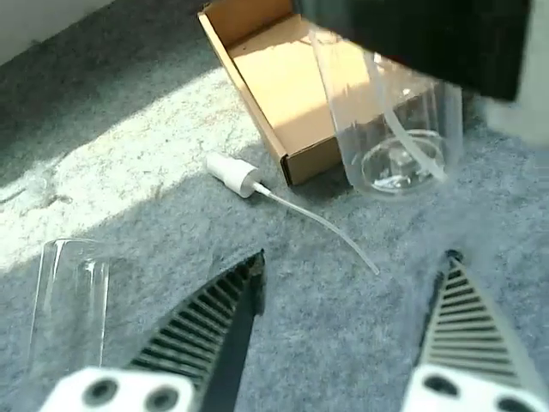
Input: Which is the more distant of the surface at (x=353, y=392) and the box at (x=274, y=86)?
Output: The box at (x=274, y=86).
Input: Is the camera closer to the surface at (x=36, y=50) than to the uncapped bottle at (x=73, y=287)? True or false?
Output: False.
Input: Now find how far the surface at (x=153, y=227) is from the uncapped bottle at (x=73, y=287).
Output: 7.1 cm.
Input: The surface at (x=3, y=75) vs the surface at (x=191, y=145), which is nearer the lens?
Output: The surface at (x=191, y=145).
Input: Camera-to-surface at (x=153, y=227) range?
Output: 28.9 cm.
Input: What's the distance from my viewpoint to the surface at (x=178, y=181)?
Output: 30.0 cm.
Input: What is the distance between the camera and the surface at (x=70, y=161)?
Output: 32.6 cm.
